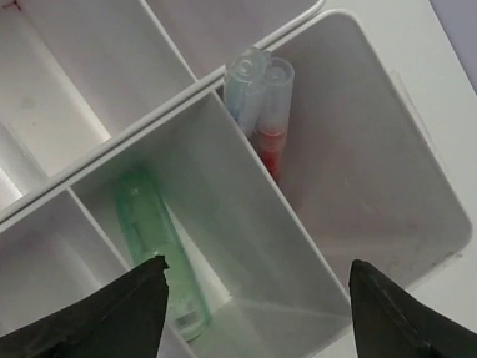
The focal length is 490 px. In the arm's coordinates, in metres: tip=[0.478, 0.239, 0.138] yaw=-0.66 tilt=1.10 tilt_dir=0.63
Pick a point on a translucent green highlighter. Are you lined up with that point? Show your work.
Translucent green highlighter: pixel (144, 216)
Where the gripper would land, going straight down: (157, 278)
Error right in the picture: about -0.010 m
Error up in the picture: about 0.030 m
Picture right, in the arm's axes = (cos(yaw), sin(yaw)) = (cos(-0.66), sin(-0.66)) = (0.790, -0.613)
Picture up, in the arm's axes = (-sin(yaw), cos(yaw)) = (0.613, 0.790)
Move = error right * picture right + error up * picture up = -0.010 * (0.790, -0.613) + 0.030 * (0.613, 0.790) = (0.010, 0.030) m
New position = tip + move = (0.478, 0.239) + (0.010, 0.030) = (0.488, 0.269) m
Distance to move = sqrt(0.010^2 + 0.030^2) = 0.032 m
Lined up (within 0.02 m)? 0.032 >= 0.02, so no
